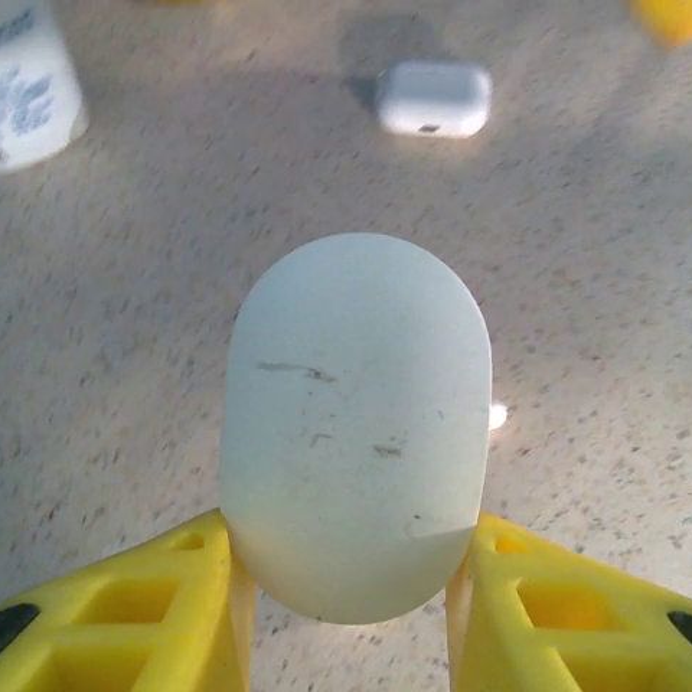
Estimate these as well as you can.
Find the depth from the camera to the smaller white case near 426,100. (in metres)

about 0.283 metres

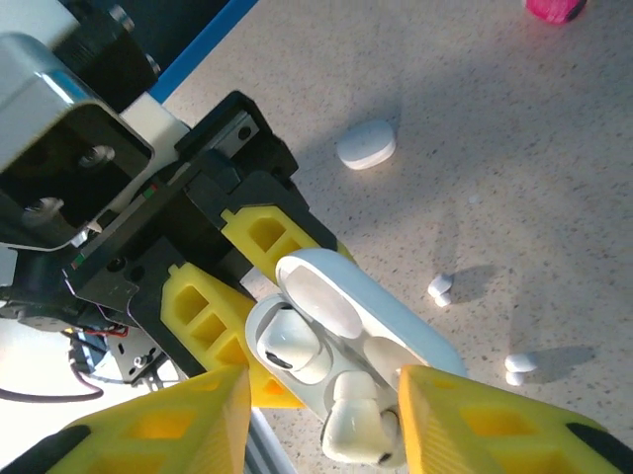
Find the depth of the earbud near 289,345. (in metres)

about 0.105 metres

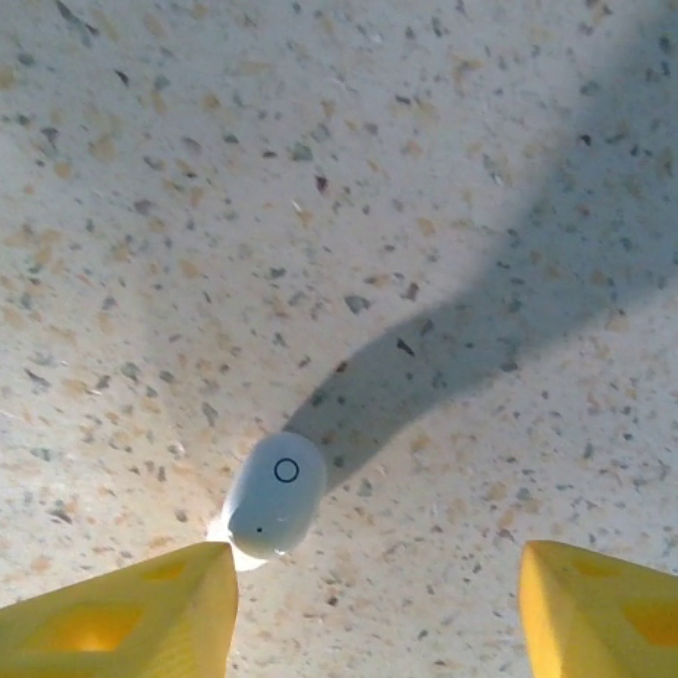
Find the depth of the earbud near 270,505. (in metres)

about 0.095 metres

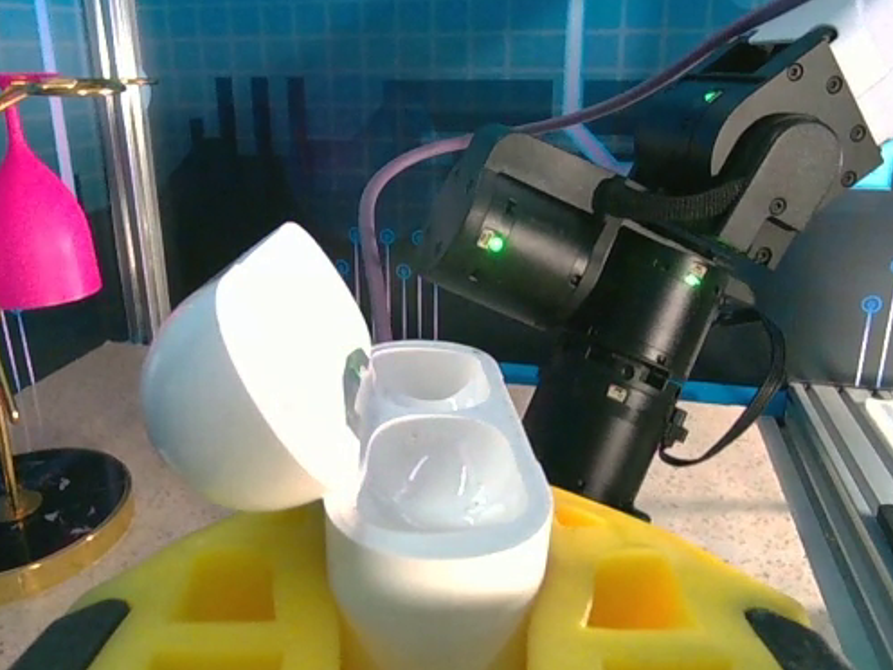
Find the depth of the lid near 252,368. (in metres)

about 0.061 metres

